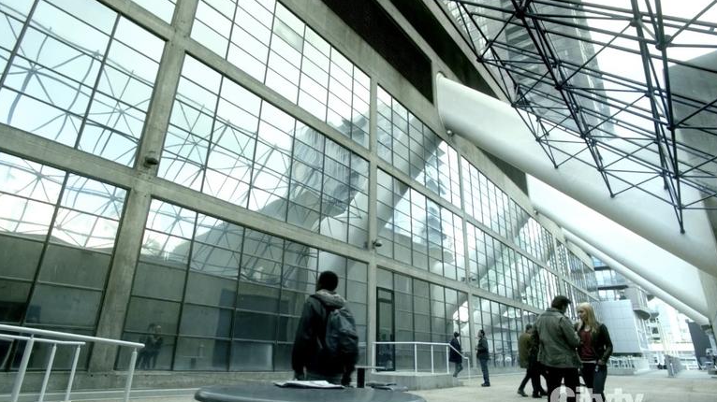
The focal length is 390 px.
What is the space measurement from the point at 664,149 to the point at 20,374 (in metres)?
14.5

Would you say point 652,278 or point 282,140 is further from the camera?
point 652,278

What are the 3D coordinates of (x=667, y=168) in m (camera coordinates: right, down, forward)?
(8.52, -0.88, 10.69)

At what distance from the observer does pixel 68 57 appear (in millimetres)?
8938

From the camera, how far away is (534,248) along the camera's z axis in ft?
113

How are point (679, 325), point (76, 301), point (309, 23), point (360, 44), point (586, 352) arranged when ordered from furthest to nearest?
point (679, 325) > point (360, 44) > point (309, 23) > point (76, 301) > point (586, 352)

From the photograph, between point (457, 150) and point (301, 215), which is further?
point (457, 150)

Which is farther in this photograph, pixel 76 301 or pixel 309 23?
pixel 309 23

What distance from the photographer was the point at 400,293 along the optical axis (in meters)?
16.9

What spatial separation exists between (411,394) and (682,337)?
104195 millimetres

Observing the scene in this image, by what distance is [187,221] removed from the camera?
33.1ft

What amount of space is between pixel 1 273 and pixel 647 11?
12.6 metres

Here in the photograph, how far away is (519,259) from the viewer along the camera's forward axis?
99.2 ft

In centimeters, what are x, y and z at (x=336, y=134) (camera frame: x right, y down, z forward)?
(-88, -266, 1569)

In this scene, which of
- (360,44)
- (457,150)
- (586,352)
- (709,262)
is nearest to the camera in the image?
(586,352)

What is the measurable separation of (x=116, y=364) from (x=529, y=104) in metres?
13.2

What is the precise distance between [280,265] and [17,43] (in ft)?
26.2

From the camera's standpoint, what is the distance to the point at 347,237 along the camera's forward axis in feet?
49.2

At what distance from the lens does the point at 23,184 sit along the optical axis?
774cm

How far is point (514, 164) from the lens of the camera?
16.0m

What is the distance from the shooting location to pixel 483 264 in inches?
961

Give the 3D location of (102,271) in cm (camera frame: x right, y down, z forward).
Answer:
(-549, 152, 834)

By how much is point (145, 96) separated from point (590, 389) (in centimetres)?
1106
